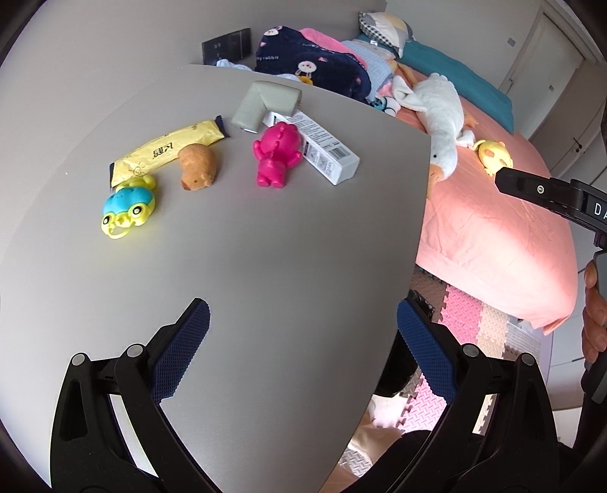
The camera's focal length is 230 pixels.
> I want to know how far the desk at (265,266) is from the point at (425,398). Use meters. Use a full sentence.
From the desk at (265,266) to the point at (425,398) it is 1.049 m.
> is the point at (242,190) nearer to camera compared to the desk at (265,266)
no
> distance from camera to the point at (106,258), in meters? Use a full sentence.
The point at (106,258) has a depth from the camera of 0.156 m.
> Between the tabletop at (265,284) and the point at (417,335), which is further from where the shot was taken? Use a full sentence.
Seen from the camera, of the point at (417,335) and the tabletop at (265,284) the further one is the tabletop at (265,284).
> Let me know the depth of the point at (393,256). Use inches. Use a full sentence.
In this image, the depth of the point at (393,256) is roughly 7.7 in.
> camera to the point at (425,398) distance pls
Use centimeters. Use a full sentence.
In this image, the depth of the point at (425,398) is roughly 75.6 cm.
